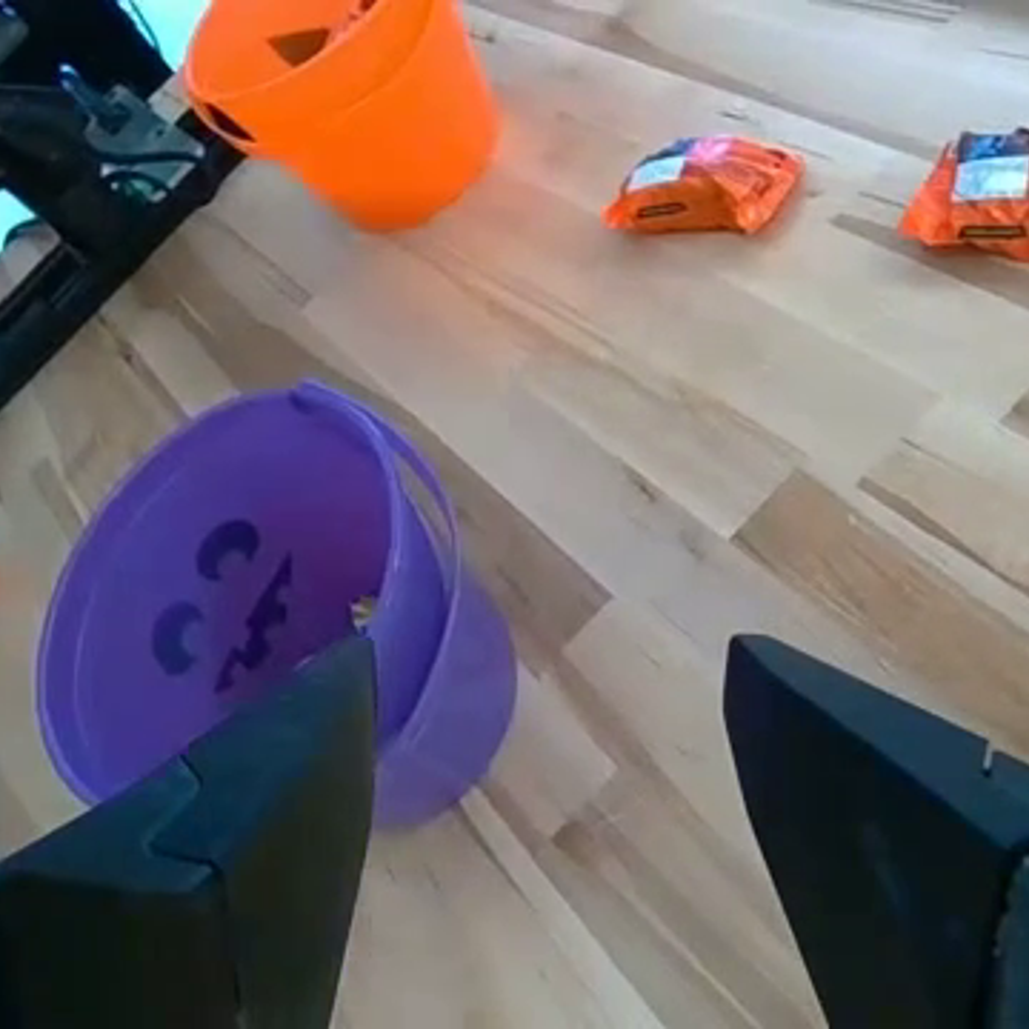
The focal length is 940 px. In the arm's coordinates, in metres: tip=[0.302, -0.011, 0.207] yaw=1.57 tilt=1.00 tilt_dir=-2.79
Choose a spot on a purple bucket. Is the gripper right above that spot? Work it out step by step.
Purple bucket: pixel (250, 630)
Where the gripper would land: (872, 922)
Gap right in the image: about -0.217 m
Gap up in the image: about 0.122 m
Image right, in the arm's axes = (cos(yaw), sin(yaw)) = (cos(1.57), sin(1.57)) = (0.001, 1.000)
Image up, in the arm's axes = (-sin(yaw), cos(yaw)) = (-1.000, 0.001)
Move = gap right * image right + gap up * image up = -0.217 * (0.001, 1.000) + 0.122 * (-1.000, 0.001) = (-0.122, -0.217) m
Target = tip + move = (0.302, -0.011) + (-0.122, -0.217) = (0.180, -0.228) m
Distance to move = sqrt((-0.122)^2 + (-0.217)^2) = 0.249 m
Lined up (within 0.02 m)? 0.249 >= 0.02, so no
